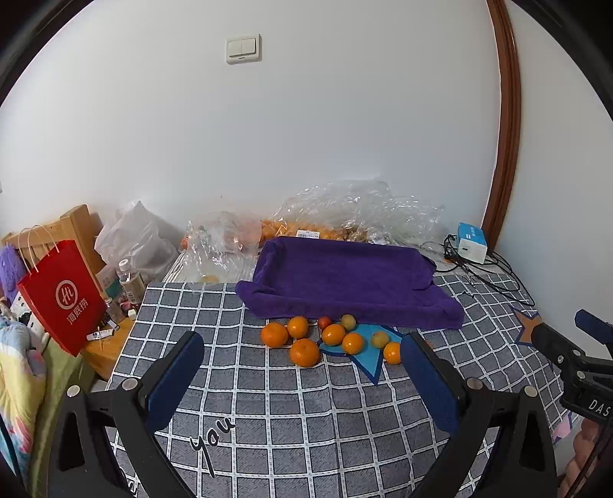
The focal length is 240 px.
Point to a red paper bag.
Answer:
(63, 297)

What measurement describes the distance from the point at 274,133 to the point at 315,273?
36.8 centimetres

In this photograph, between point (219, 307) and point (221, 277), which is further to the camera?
point (221, 277)

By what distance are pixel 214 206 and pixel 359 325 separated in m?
0.51

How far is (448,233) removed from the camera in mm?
676

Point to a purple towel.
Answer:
(345,280)

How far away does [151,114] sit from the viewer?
464 millimetres

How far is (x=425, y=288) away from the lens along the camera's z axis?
16.64 inches

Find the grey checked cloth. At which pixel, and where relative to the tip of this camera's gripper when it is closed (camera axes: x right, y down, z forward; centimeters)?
(291,414), offset (-1.3, 14.5, 11.4)

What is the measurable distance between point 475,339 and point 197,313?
50.1cm

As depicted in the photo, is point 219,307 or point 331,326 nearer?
point 331,326

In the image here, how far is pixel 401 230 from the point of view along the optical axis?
1.924 ft

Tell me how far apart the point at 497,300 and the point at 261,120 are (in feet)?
2.37

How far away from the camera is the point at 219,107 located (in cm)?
48.2

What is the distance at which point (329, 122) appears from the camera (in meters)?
0.52

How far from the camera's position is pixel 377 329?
1.198 feet

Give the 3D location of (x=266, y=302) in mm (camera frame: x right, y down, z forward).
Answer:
(-58, 58, 370)

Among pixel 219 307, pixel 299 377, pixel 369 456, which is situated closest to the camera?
pixel 369 456

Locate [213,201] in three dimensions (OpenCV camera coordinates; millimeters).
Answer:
(-257, -185, 625)

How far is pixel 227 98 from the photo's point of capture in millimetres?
469
